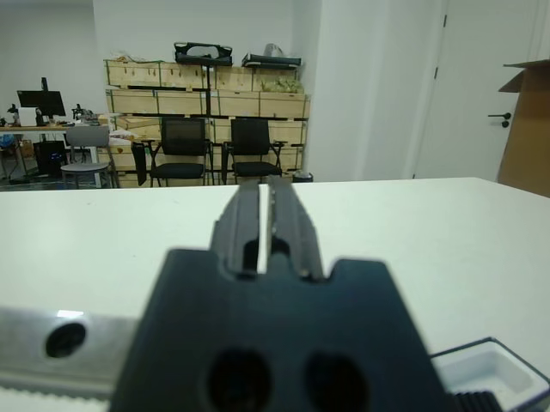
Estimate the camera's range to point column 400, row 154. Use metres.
The camera is 2.68 meters from point column 400, row 154.
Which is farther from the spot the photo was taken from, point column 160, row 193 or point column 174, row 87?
point column 174, row 87
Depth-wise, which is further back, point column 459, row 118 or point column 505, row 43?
Point column 459, row 118 is deeper.
